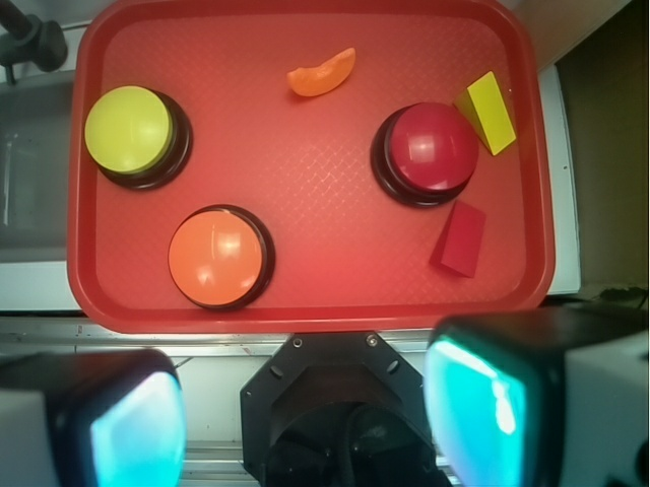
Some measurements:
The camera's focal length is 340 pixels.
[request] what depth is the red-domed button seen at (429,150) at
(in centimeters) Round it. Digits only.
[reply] 26
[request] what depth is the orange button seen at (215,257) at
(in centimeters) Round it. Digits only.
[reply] 25
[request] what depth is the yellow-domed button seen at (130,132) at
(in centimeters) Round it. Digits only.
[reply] 26
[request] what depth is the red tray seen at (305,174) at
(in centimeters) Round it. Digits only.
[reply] 29
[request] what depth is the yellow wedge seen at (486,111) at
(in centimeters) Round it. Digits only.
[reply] 28
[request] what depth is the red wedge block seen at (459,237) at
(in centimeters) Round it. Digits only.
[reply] 28
